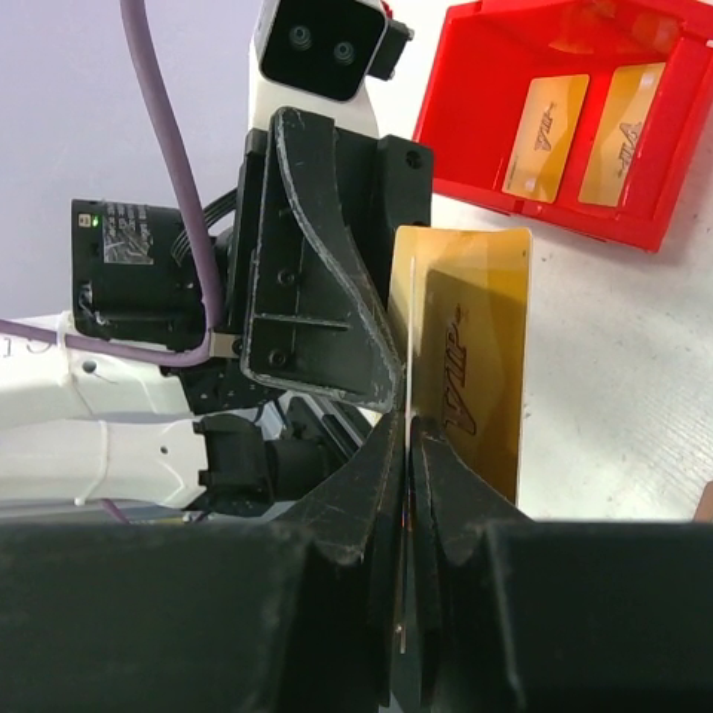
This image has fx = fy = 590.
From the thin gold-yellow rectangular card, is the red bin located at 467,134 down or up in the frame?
up

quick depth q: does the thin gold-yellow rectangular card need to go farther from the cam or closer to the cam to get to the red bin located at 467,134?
farther

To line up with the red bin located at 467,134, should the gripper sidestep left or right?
right

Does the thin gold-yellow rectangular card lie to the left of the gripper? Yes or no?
no

